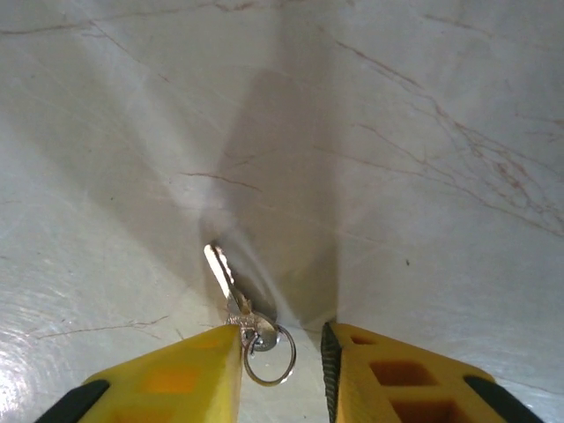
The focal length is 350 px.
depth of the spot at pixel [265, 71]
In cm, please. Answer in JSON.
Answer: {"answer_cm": 6.6}
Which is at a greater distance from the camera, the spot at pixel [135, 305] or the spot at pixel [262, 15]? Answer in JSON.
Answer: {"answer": "spot at pixel [135, 305]"}
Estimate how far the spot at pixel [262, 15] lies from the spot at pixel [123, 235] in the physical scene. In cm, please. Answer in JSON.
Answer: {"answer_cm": 6.1}
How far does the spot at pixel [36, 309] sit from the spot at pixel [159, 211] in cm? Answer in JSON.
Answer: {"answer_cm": 6.1}
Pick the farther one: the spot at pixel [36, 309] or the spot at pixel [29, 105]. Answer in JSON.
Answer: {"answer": "spot at pixel [36, 309]"}
